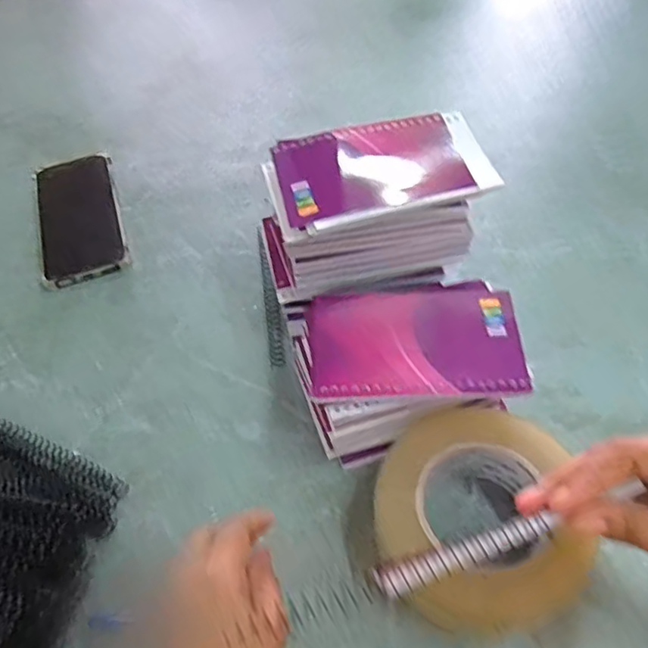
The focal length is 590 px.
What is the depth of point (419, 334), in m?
0.38
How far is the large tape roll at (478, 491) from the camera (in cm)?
37.3
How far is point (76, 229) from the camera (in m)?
0.58
